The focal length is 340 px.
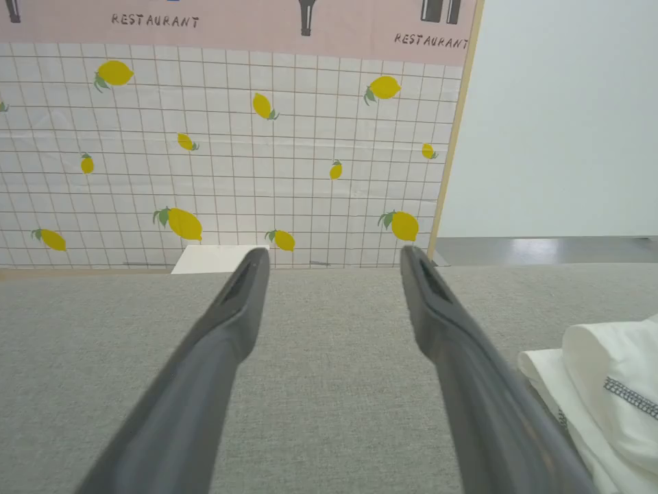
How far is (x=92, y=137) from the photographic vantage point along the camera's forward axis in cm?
75.7

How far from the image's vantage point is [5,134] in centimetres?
72.7

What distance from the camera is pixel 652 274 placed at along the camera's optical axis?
0.45 meters

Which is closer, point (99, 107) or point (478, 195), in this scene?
point (99, 107)

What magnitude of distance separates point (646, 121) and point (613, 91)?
18.7cm

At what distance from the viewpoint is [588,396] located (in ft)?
0.77

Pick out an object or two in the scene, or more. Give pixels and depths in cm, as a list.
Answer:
- lemon-tiled wall [193,137]: 78.7 cm

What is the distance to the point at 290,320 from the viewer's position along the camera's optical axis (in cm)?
31.4

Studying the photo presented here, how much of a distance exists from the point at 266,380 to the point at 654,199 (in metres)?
1.64

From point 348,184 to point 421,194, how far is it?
0.674 feet

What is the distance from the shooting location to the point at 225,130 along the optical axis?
31.02 inches

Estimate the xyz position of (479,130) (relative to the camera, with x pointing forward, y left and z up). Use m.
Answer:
(1.051, -0.472, 0.368)

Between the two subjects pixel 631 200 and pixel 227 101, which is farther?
pixel 631 200

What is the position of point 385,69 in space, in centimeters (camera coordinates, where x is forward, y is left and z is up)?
(76.9, -13.1, 41.3)

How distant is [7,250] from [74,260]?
0.17 meters

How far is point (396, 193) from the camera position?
911 mm

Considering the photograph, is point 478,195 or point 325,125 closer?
point 325,125

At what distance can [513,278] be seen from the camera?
42.2 cm
